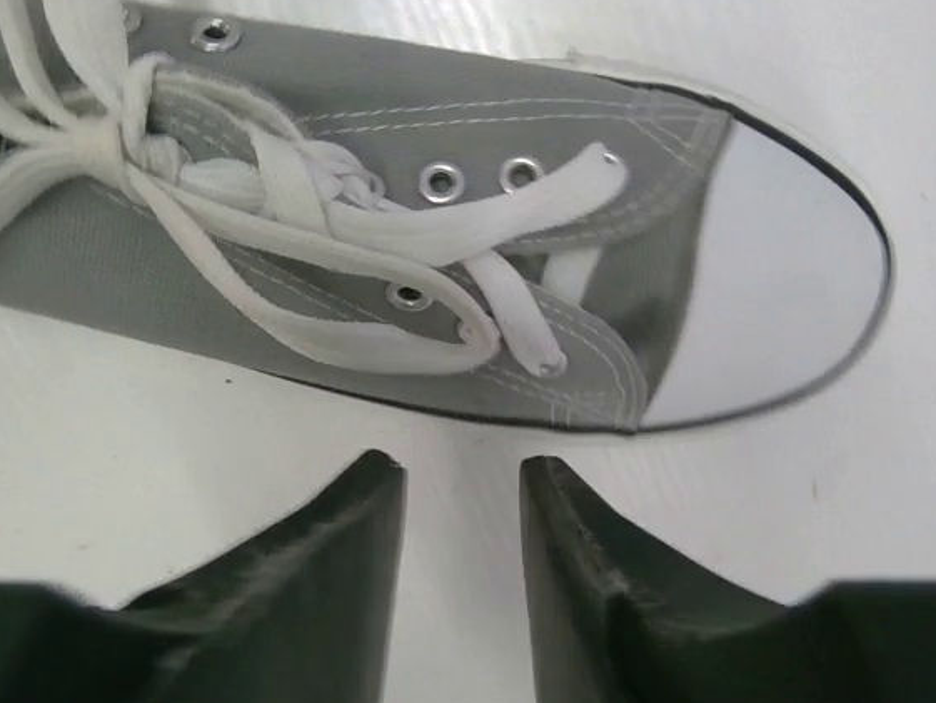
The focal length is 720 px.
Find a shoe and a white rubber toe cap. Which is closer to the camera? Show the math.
Shoe: at (449, 234), depth ~ 13.0 cm
White rubber toe cap: at (793, 256), depth ~ 19.2 cm
Compare the depths: 13.0 < 19.2
Closer to the camera: shoe
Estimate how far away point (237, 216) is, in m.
0.13
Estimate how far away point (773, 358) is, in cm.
20.0
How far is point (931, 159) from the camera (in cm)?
18.8
